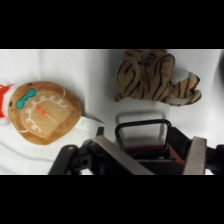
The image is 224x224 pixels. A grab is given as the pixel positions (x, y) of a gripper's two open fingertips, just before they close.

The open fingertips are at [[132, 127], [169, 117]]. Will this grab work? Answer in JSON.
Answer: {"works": false, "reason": "blocked"}

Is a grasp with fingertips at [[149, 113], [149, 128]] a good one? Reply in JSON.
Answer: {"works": true}

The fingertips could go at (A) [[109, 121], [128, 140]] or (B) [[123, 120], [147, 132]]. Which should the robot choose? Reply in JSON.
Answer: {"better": "A", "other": "finger_hits_object"}

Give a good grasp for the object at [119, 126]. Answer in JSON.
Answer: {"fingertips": [[113, 120], [127, 131]]}

